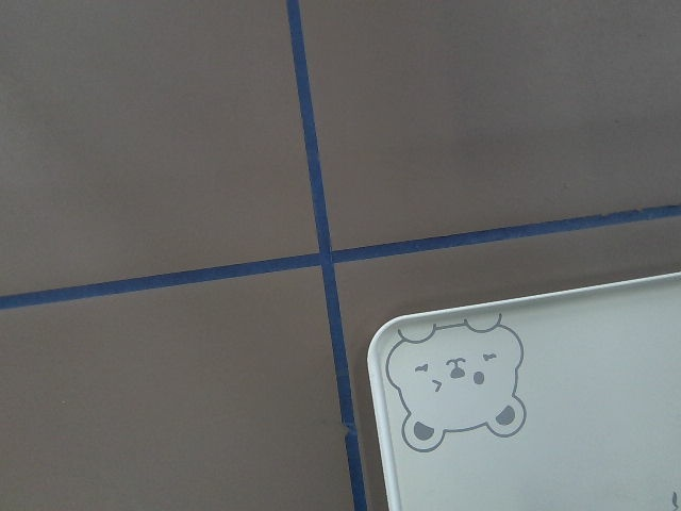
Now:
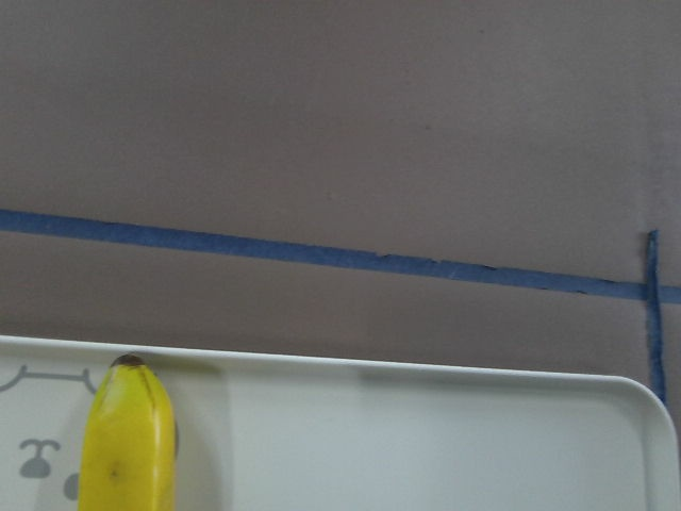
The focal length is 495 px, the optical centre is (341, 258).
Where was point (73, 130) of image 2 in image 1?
[411, 185]
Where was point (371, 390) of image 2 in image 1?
[616, 297]
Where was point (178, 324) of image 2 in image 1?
[501, 284]
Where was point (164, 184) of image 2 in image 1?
[470, 205]
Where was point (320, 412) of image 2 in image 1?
[591, 315]
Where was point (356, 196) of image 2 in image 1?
[582, 181]
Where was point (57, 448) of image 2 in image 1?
[462, 362]
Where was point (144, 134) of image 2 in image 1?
[450, 176]
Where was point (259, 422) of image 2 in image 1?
[559, 327]
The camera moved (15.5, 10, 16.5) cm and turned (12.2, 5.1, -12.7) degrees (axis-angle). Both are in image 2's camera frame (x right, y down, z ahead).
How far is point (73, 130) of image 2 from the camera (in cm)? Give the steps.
In image 1: (411, 185)
Lens distortion: small
Without the rotation = (411, 185) rotated by (-12.2, -5.1, 12.7) degrees = (369, 302)
Disparity in x = 369 − 73 = 296 px
Pixels from centre = 369 − 341 = 28 px
Depth = (focal length × move right − pixels from centre × move ahead) ÷ disparity = (495 × 15.5 − 28 × 16.5) ÷ 296 = (7672.5 − 462) ÷ 296 = 7210.5 ÷ 296 = 24.4 cm
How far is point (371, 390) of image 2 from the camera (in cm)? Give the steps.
In image 1: (616, 297)
Lens distortion: small
Without the rotation = (616, 297) rotated by (-12.2, -5.1, 12.7) degrees = (547, 458)
Disparity in x = 547 − 371 = 176 px
Pixels from centre = 547 − 341 = 206 px
Depth = (focal length × move right − pixels from centre × move ahead) ÷ disparity = (495 × 15.5 − 206 × 16.5) ÷ 176 = (7672.5 − 3399) ÷ 176 = 4273.5 ÷ 176 = 24.3 cm
